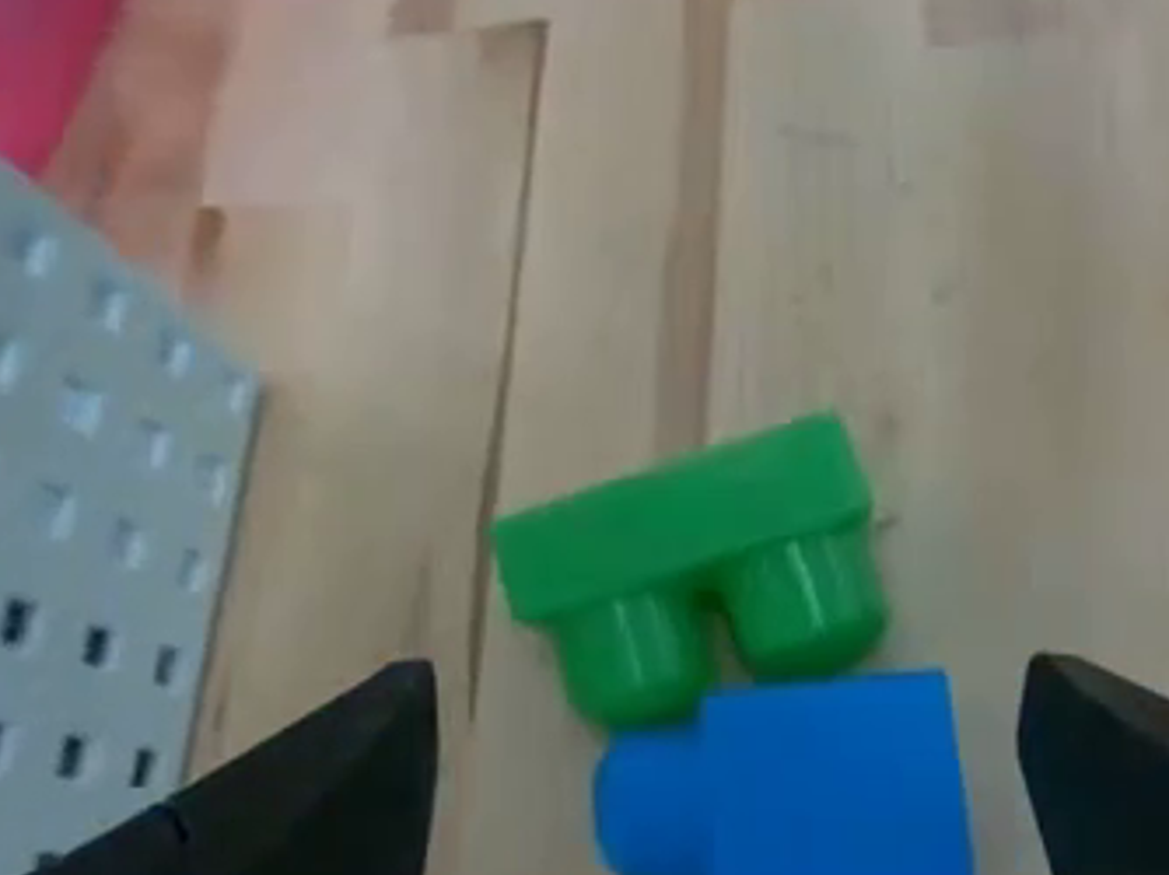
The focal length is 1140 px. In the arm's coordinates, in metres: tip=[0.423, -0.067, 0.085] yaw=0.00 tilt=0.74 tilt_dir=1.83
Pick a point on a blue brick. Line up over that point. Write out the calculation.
Blue brick: pixel (789, 796)
Where the gripper would land: (804, 785)
Offset right in the picture ≈ -0.002 m
Offset up in the picture ≈ -0.001 m
Picture right, in the arm's axes = (cos(yaw), sin(yaw)) = (cos(0.00), sin(0.00)) = (1.000, 0.000)
Picture up, in the arm's axes = (-sin(yaw), cos(yaw)) = (0.000, 1.000)
Move = offset right · picture right + offset up · picture up = -0.002 · (1.000, 0.000) + (-0.001) · (0.000, 1.000) = (-0.002, -0.001) m
New position = tip + move = (0.423, -0.067) + (-0.002, -0.001) = (0.421, -0.068) m
Distance to move = √((-0.002)² + (-0.001)²) = 0.002 m
Lined up before the move (within 0.02 m)? 0.002 < 0.02, so yes
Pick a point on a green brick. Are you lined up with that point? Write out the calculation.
Green brick: pixel (691, 568)
Where the gripper would land: (804, 785)
Offset right in the picture ≈ -0.016 m
Offset up in the picture ≈ 0.036 m
Picture right, in the arm's axes = (cos(yaw), sin(yaw)) = (cos(0.00), sin(0.00)) = (1.000, 0.000)
Picture up, in the arm's axes = (-sin(yaw), cos(yaw)) = (0.000, 1.000)
Move = offset right · picture right + offset up · picture up = -0.016 · (1.000, 0.000) + 0.036 · (0.000, 1.000) = (-0.016, 0.036) m
New position = tip + move = (0.423, -0.067) + (-0.016, 0.036) = (0.407, -0.031) m
Distance to move = √((-0.016)² + 0.036²) = 0.039 m
Lined up (within 0.02 m)? 0.039 ≥ 0.02, so no
